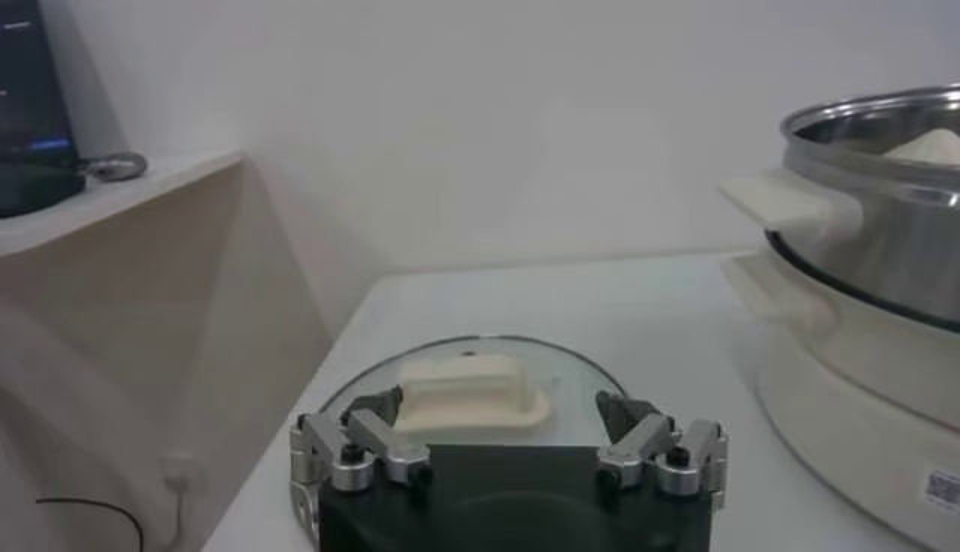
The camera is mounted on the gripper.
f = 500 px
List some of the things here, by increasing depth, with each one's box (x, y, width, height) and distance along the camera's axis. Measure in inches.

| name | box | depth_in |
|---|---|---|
| white electric steamer pot | [723, 86, 237, 464] | 10.0 |
| glass pot lid | [321, 336, 306, 111] | 15.1 |
| computer mouse | [82, 152, 66, 31] | 21.5 |
| black monitor | [0, 0, 82, 216] | 26.0 |
| white power plug | [160, 450, 46, 44] | 38.8 |

